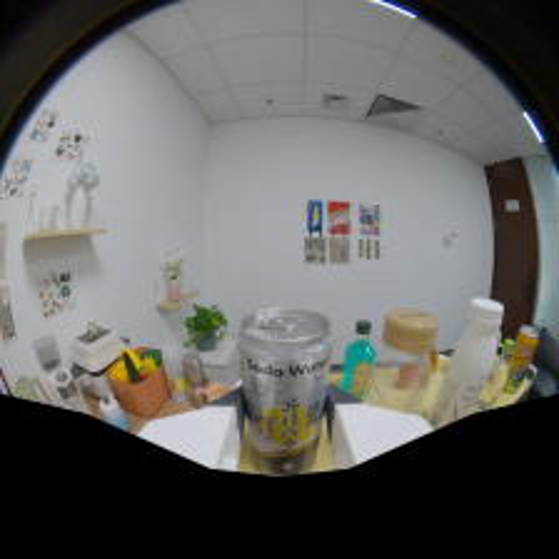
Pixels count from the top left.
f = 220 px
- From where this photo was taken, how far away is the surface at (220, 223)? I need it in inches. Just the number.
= 74.6
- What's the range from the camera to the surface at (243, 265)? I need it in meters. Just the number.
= 1.951
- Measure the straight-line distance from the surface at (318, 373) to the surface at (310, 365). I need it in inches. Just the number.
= 0.3
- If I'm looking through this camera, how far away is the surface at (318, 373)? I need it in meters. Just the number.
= 0.108
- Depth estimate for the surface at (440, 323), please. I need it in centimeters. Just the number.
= 193.3
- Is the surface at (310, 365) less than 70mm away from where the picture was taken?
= Nope
